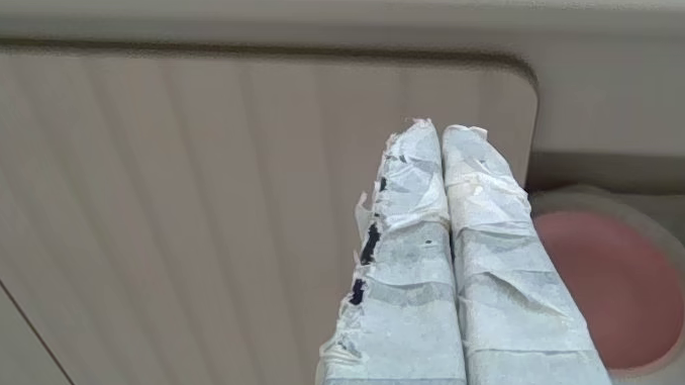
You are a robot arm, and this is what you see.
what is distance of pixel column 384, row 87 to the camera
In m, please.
0.358
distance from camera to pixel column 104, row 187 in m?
0.452
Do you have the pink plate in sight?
yes
